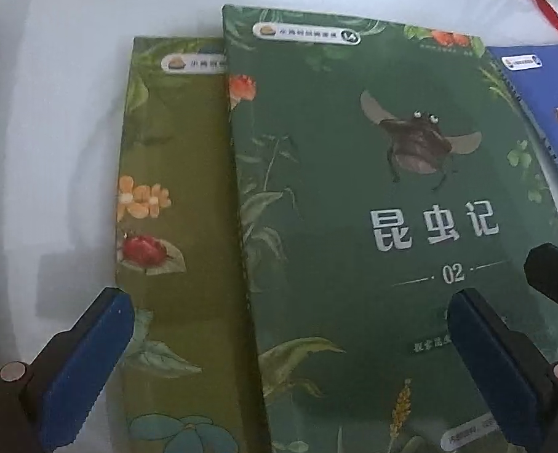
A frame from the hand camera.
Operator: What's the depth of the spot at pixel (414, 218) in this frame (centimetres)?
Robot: 14.8 centimetres
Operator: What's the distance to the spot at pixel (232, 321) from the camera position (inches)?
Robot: 5.0 inches
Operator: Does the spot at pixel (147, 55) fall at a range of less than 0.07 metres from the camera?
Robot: no
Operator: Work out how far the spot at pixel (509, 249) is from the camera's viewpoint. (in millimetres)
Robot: 152 millimetres
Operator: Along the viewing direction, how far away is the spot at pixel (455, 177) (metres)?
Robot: 0.159 metres
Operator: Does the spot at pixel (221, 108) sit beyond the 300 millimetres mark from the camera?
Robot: no
